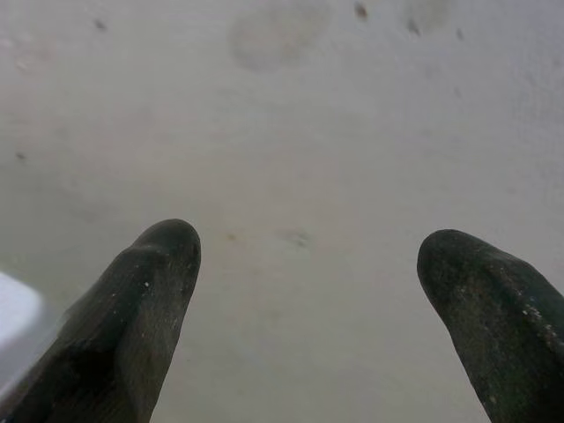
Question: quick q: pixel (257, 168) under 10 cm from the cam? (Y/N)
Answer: N.

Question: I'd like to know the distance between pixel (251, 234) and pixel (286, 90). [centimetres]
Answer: About 14.8 cm.

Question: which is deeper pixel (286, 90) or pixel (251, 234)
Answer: Pixel (251, 234).

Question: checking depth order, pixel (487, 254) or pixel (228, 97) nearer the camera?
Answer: Pixel (487, 254).

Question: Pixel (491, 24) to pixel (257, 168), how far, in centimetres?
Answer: About 20.3 cm.

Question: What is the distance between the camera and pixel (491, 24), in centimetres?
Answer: About 21.9 cm.

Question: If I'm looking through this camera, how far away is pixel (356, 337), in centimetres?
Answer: About 36.0 cm.

